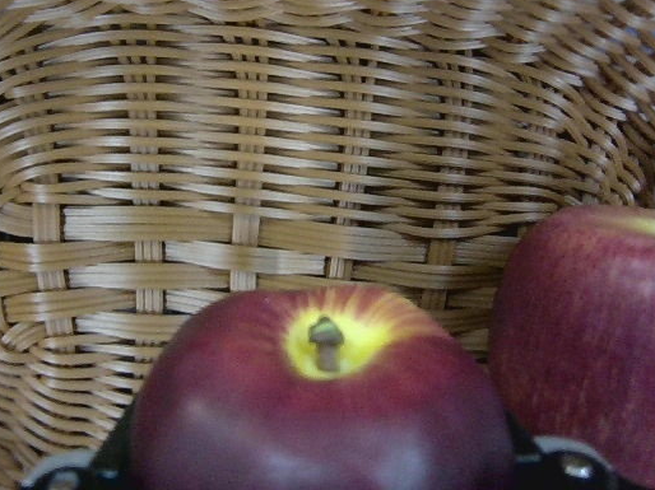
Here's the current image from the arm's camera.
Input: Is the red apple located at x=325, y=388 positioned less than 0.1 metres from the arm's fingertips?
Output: yes
